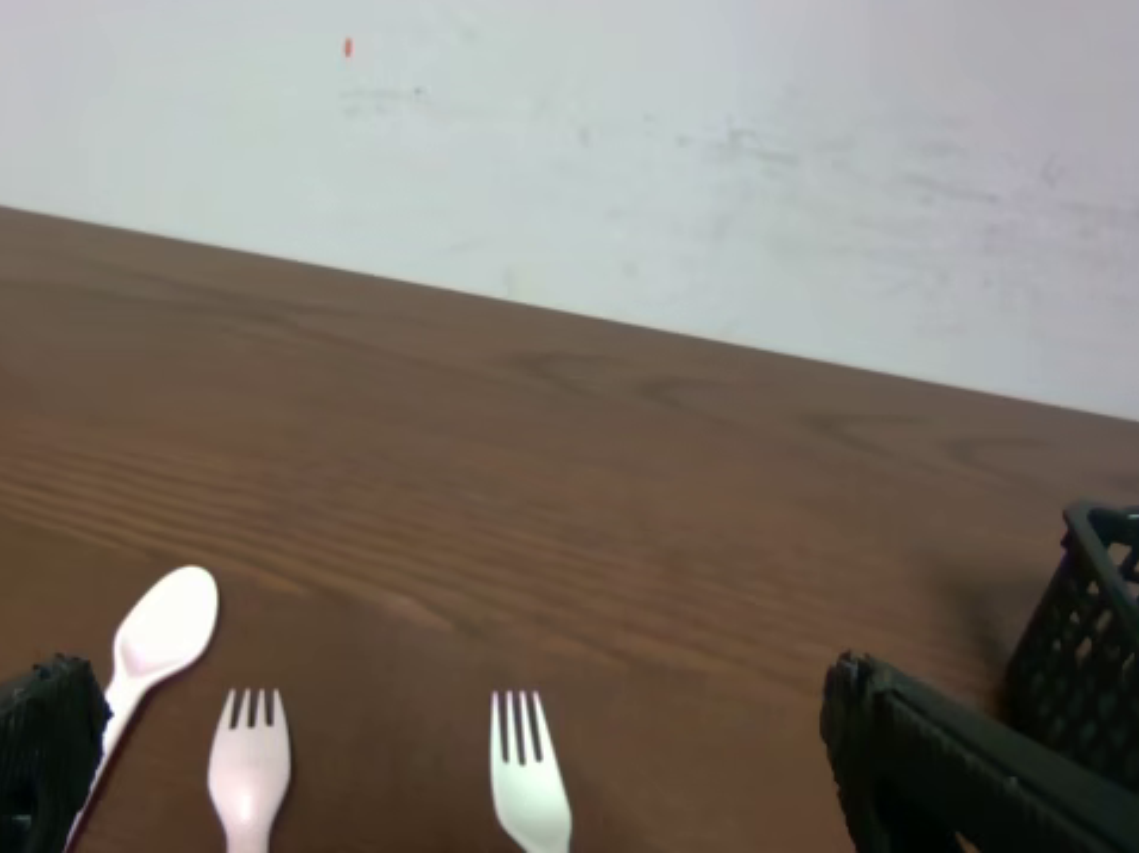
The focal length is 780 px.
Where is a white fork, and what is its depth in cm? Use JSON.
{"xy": [532, 806], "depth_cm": 25.6}
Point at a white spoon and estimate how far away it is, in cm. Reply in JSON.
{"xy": [160, 639], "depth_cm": 29.2}
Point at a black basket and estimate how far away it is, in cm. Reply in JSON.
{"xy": [1109, 673], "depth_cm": 26.0}
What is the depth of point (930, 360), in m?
0.579
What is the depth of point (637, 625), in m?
0.338
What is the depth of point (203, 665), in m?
0.291
